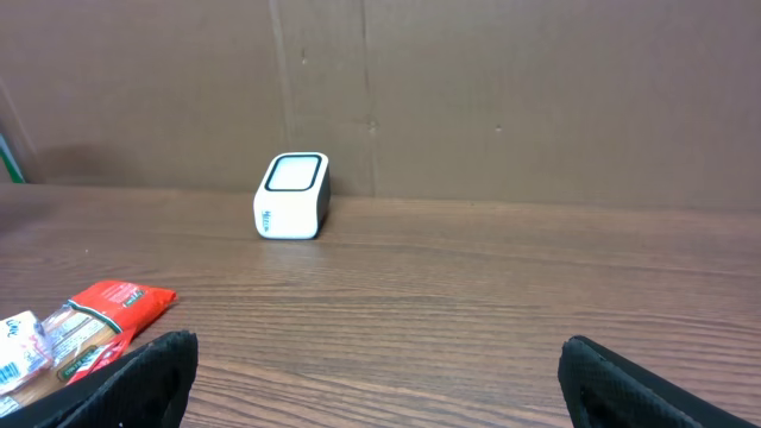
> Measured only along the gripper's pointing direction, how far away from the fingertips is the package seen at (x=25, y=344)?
Something like 0.148 m.
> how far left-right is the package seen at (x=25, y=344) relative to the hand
For the package seen at (x=25, y=344): 0.266 m to the left.
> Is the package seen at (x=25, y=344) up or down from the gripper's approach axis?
In the gripper's own frame, pointing straight at the package seen at (x=25, y=344) requires the gripper to move down.
